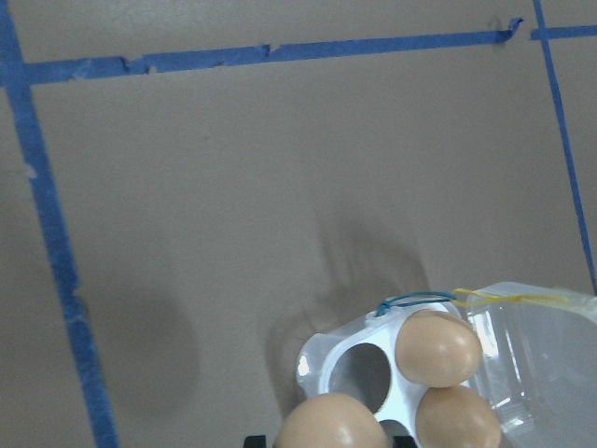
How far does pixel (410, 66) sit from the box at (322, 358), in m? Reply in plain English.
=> Around 0.207 m.
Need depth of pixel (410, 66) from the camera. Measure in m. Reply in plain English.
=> About 0.303 m.
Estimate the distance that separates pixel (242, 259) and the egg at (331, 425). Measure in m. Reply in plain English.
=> roughly 0.109 m
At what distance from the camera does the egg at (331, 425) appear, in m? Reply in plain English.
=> Maybe 0.156 m.
